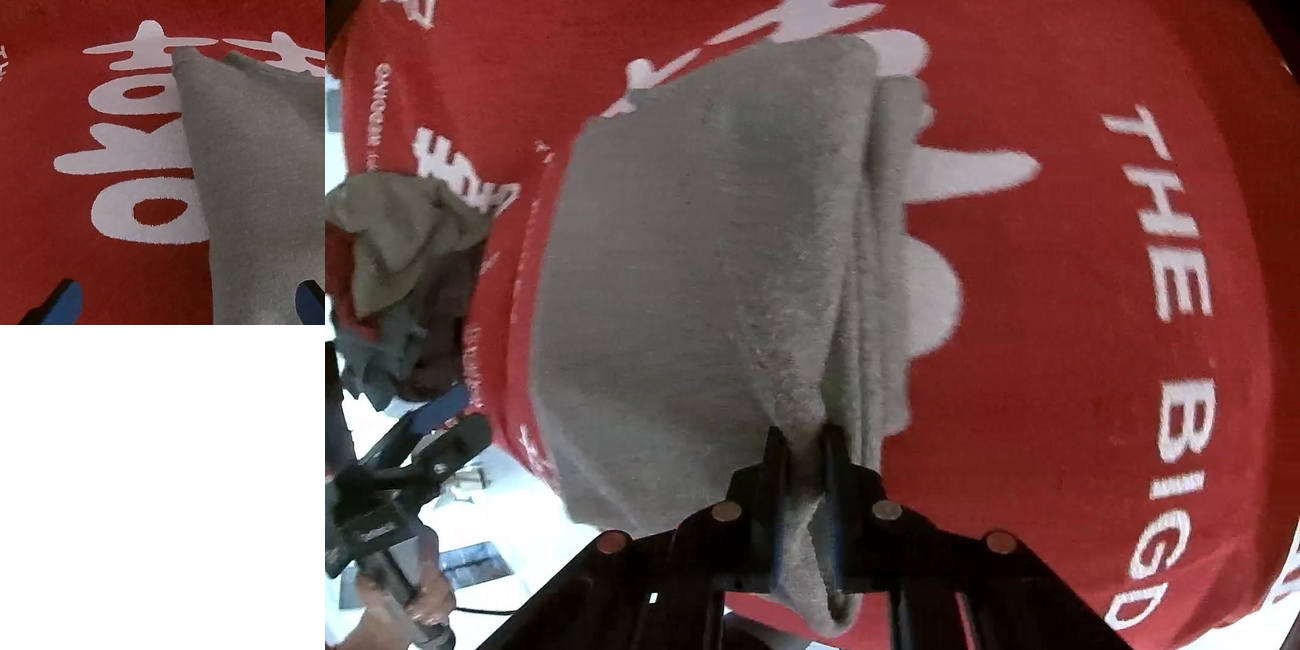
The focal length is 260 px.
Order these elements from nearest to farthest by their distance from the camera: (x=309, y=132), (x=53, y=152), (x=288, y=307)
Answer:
(x=288, y=307) → (x=309, y=132) → (x=53, y=152)

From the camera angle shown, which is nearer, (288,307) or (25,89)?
(288,307)

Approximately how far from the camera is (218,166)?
0.574 feet

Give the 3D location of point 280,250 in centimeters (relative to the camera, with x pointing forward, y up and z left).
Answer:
(14.4, -5.5, -7.6)

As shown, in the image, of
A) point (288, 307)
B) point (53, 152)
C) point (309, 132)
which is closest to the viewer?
point (288, 307)

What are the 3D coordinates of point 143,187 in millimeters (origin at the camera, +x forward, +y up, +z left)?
(223, -21, 17)

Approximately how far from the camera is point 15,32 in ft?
1.022

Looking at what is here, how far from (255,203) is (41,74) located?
32.8 cm

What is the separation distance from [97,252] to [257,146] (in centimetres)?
15.6

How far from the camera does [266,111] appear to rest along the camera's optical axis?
0.195 m

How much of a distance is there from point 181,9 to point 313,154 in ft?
0.863

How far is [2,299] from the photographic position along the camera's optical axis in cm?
19.3

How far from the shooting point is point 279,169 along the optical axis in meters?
0.168

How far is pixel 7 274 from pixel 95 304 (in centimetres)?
10.2

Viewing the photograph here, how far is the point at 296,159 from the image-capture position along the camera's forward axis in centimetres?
17.1

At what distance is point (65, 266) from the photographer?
20.2 cm

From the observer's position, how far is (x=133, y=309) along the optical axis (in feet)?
0.599

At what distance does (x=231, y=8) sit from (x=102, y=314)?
15.46 inches

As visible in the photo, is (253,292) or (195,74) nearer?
(253,292)

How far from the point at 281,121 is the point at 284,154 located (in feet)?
0.108

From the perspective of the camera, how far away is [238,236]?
15.0 centimetres

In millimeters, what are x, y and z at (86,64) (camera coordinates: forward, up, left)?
(318, 135, 103)

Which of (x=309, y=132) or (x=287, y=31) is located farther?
(x=287, y=31)
